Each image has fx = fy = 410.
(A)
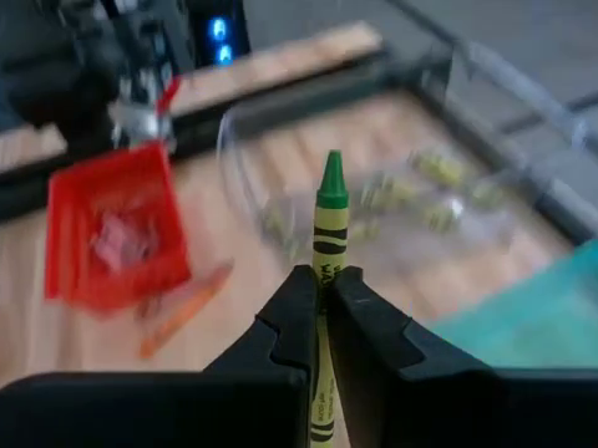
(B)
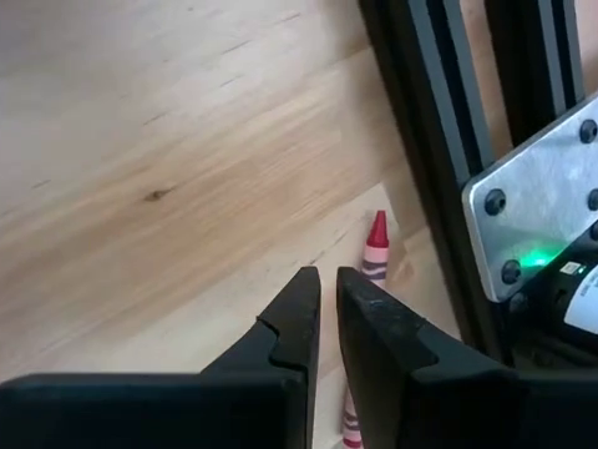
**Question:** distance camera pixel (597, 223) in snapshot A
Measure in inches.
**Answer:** 13.1 inches

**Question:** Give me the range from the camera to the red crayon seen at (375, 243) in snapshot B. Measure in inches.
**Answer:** 5.8 inches

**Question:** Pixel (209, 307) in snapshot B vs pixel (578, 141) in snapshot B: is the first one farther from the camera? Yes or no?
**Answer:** no

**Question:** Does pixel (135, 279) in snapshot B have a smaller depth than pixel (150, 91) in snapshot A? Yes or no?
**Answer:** yes

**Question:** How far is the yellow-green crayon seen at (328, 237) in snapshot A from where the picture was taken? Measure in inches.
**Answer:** 4.0 inches

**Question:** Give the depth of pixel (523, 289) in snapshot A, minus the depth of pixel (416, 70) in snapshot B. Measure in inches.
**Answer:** 5.2 inches

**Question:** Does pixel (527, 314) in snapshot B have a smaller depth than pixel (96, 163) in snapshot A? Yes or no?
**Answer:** yes

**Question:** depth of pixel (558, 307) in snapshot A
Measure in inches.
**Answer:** 11.9 inches

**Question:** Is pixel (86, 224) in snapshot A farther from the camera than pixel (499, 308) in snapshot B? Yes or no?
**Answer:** yes

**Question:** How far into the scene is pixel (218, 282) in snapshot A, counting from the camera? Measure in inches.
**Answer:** 13.8 inches

